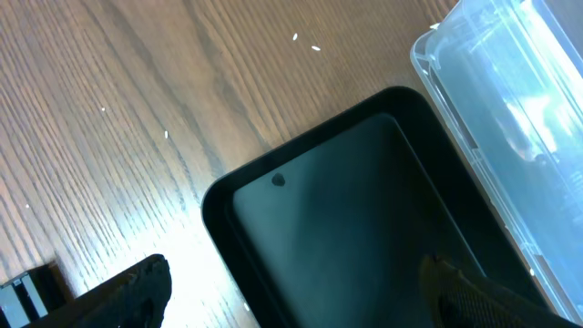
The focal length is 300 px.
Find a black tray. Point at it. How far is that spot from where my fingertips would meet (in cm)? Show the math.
Where the fingertips would meet: pixel (290, 269), depth: about 9.5 cm
Black tray: pixel (326, 218), depth: about 25.2 cm
Forward = object depth - fingertip depth = 25.2 - 9.5 = 15.7 cm
Right of the fingertips: about 2.9 cm
Down from the fingertips: about 1.1 cm
Distance = sqrt(forward^2 + right^2 + down^2) = sqrt(15.7^2 + 2.9^2 + 1.1^2) = 16.0 cm
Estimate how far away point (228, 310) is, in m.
0.24
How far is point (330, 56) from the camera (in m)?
0.27
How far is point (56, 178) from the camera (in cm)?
24.4
